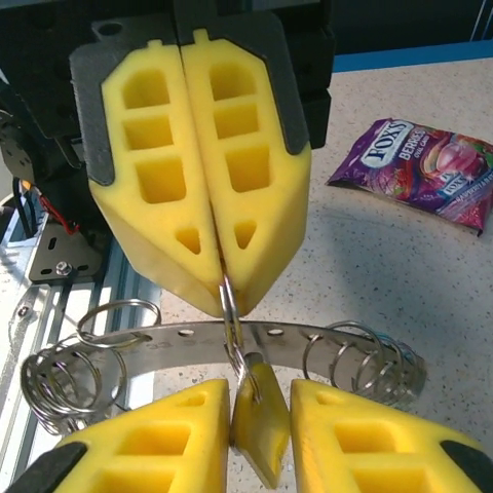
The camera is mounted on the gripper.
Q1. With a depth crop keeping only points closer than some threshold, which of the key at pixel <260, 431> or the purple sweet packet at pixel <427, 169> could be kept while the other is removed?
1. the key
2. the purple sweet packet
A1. 1. the key

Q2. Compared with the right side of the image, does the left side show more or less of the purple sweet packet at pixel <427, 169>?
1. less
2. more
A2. 1. less

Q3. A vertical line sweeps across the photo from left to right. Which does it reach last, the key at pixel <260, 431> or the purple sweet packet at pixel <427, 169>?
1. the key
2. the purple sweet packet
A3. 2. the purple sweet packet

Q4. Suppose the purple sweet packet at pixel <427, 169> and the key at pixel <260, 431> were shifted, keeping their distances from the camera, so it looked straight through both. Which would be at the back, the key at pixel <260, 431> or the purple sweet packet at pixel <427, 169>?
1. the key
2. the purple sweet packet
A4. 2. the purple sweet packet

